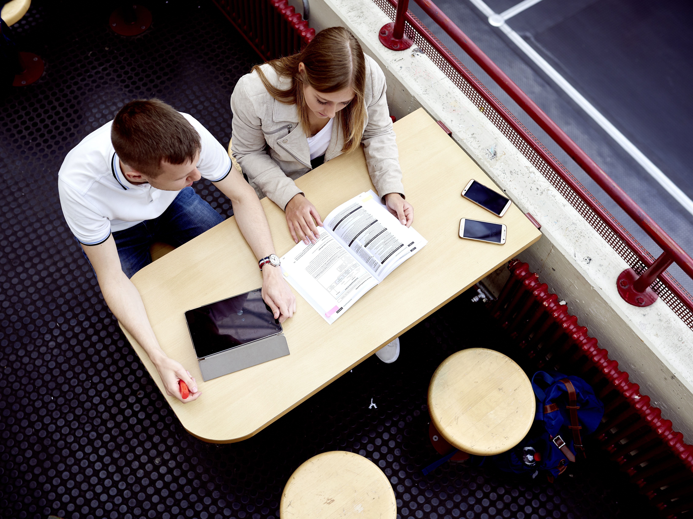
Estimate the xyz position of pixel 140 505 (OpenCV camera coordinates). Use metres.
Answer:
(-0.91, 1.08, 2.36)

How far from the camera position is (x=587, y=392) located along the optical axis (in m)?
2.28

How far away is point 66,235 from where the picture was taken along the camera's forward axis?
115 inches

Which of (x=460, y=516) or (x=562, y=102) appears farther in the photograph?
(x=562, y=102)

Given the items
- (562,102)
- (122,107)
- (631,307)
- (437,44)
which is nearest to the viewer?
(122,107)

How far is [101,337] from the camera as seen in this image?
2.68 m

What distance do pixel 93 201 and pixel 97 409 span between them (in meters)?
1.25

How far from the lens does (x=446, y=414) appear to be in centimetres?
209

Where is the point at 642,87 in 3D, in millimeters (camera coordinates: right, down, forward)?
(2169, -1263, 3948)

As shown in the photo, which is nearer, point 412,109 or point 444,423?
point 444,423

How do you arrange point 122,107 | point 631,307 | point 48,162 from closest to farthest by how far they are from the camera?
point 122,107 → point 631,307 → point 48,162

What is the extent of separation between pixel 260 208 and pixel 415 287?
64 centimetres

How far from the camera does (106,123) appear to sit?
9.19ft

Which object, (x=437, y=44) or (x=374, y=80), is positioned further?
(x=437, y=44)

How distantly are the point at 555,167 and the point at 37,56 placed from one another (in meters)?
3.18

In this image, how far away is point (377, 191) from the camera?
80.3 inches

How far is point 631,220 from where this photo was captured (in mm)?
3222

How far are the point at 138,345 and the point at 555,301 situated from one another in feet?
5.34

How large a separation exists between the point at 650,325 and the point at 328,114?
1.42m

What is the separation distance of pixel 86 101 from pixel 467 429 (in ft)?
9.41

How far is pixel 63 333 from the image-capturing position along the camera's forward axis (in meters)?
2.68

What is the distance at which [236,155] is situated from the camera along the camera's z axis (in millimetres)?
2118

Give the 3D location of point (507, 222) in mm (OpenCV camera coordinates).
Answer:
(599, -138, 1998)
